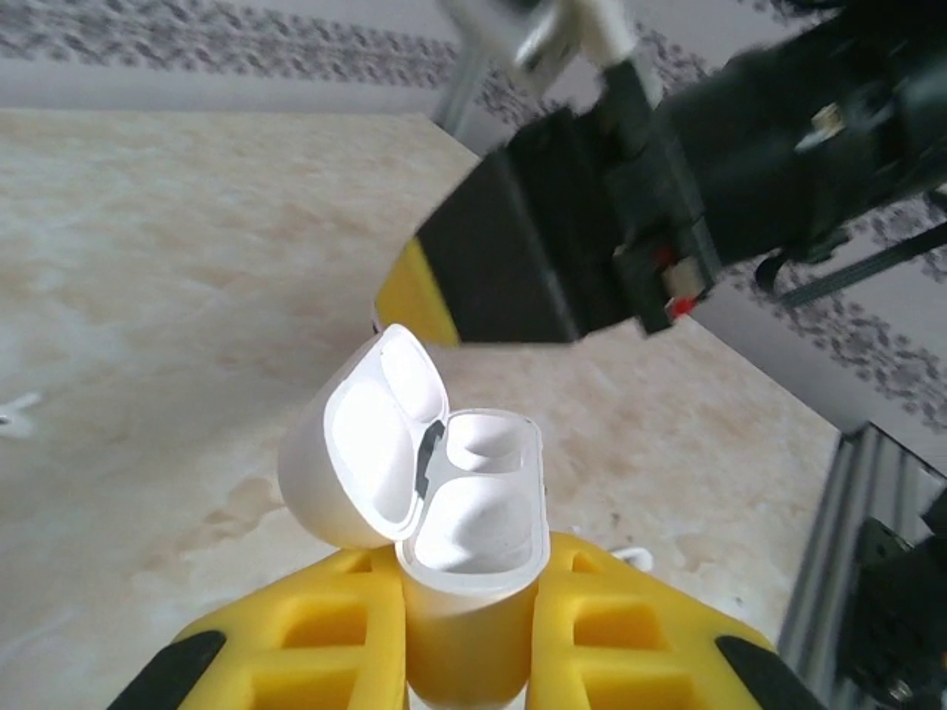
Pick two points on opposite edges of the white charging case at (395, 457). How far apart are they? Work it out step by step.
Actual span ≈ 3.7 cm
Edge pixels: (316, 399), (543, 566)
Span in the image = sqrt((543 - 316)^2 + (566 - 399)^2) = 282 px
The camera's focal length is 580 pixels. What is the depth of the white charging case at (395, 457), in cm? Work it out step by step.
Distance from the camera = focal length * actual span / span in the image = 580 * 3.7 / 282 = 7.6 cm
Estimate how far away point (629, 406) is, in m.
0.526
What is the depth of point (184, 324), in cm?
38.6
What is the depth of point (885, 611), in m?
0.436
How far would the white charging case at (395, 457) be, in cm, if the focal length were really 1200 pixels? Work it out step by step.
Distance from the camera = focal length * actual span / span in the image = 1200 * 3.7 / 282 = 15.7 cm
